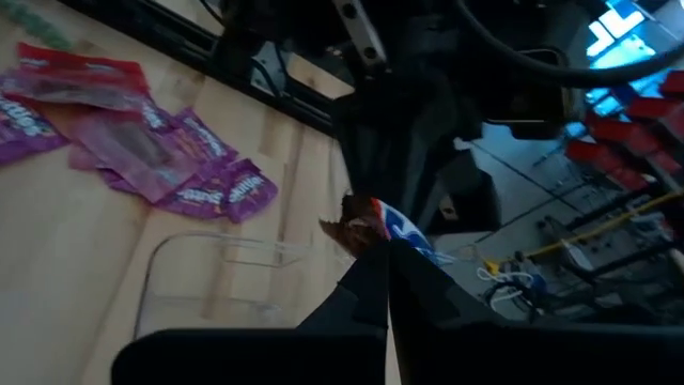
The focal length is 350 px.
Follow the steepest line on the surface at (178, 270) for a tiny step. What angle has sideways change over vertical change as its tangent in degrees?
90°
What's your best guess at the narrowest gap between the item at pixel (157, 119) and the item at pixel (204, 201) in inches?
2.7 inches
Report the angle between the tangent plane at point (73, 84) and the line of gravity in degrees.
81°
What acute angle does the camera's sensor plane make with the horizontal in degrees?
50°
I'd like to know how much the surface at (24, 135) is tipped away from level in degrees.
15°
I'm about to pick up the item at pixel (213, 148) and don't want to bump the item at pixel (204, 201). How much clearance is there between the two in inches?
1.2 inches
